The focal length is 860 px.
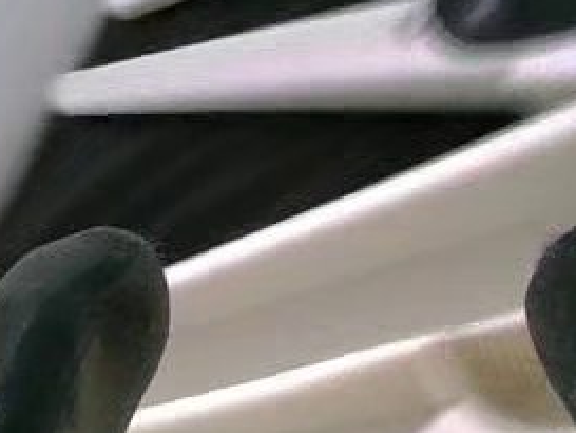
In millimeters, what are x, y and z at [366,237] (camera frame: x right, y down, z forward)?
(24, 7, 259)

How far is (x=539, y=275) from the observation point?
105mm

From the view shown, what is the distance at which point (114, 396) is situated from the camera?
0.273 feet

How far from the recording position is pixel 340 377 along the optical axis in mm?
224

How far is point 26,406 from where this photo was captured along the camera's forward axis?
6.4 cm

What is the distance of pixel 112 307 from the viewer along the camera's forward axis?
3.19 inches

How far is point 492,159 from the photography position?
0.729ft

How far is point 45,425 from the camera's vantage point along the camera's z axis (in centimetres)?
6.4

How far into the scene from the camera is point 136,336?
3.49 inches

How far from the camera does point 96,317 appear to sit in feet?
0.251
